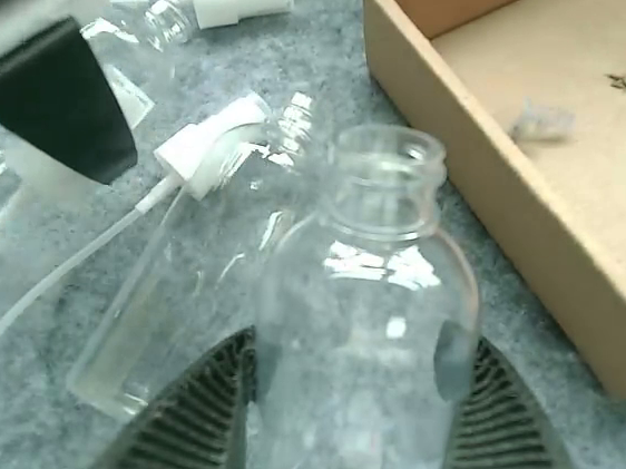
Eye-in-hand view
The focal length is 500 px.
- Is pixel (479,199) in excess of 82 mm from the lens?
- yep
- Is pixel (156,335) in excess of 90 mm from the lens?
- yep
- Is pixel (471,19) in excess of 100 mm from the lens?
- yep
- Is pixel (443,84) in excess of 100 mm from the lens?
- yep
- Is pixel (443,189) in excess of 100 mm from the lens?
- yep
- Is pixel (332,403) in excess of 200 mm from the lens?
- nope
